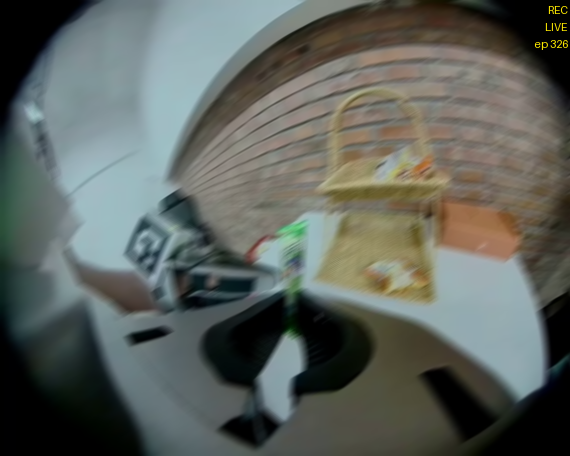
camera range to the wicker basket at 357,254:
30.8 cm.
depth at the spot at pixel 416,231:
26.8 cm.
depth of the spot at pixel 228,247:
173.6 cm.
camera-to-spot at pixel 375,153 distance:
34.8 cm.
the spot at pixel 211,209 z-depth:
135.3 cm.
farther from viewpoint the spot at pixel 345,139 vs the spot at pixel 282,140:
The spot at pixel 282,140.
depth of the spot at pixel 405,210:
38.0 cm.
